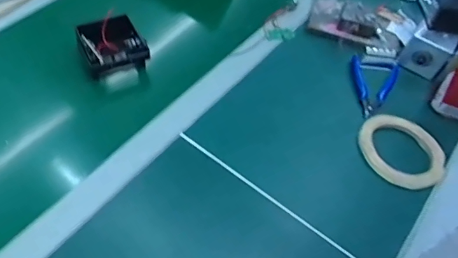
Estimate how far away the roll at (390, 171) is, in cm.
59.2
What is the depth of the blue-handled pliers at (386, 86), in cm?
66.2
